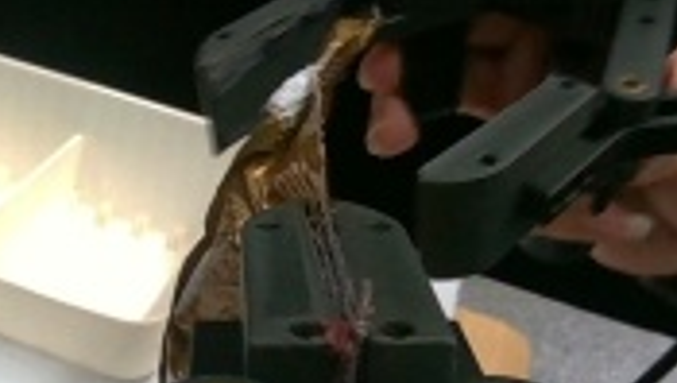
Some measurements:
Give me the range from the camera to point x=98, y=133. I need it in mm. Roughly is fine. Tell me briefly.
Approximately 495 mm.
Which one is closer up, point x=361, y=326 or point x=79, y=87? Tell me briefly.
I'd say point x=361, y=326.
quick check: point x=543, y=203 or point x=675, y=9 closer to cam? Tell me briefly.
The nearer one is point x=543, y=203.
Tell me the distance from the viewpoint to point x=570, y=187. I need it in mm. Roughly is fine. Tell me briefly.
165 mm or so.
